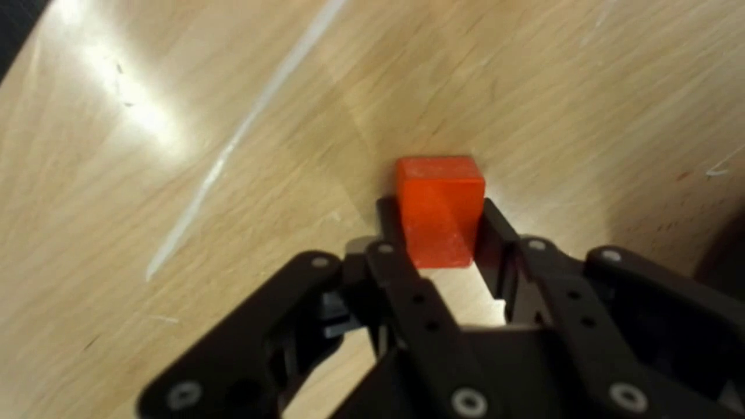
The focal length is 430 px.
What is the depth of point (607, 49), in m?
0.14
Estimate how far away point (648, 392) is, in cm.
6.8
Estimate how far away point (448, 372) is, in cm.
7.2
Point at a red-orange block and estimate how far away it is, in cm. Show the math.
Position in the image: (440, 218)
Opposite edges: (440, 156), (440, 267)
Size in pixels = 267 - 156 = 111 px
Physical size ≈ 4.0 cm
Distance = focal length × physical size / size in pixels = 430 × 4.0 / 111 = 15.5 cm
